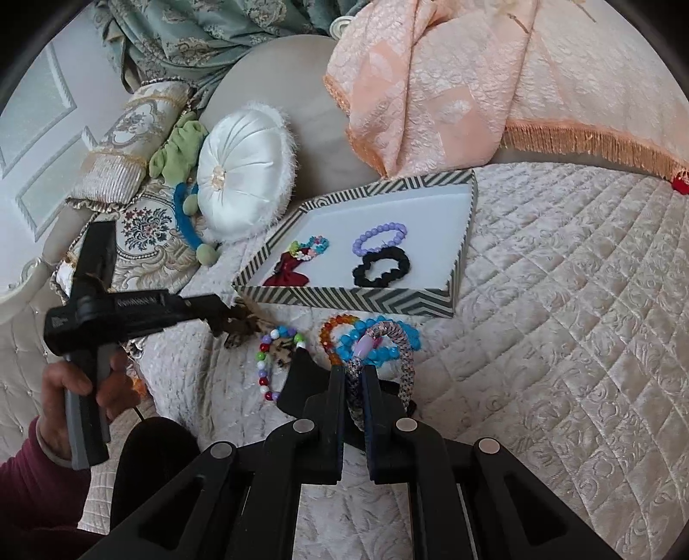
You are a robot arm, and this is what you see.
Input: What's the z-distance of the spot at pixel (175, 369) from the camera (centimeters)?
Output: 38.7 centimeters.
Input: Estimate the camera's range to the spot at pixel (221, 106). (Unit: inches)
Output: 24.3 inches.
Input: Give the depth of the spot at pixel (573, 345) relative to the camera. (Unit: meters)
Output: 0.141 meters.
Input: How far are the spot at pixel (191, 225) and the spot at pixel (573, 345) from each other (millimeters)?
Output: 899 millimeters.
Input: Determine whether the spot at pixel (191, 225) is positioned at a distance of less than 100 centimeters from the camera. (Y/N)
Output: Y.
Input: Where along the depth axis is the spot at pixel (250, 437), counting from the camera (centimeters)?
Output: 22.0 centimeters.
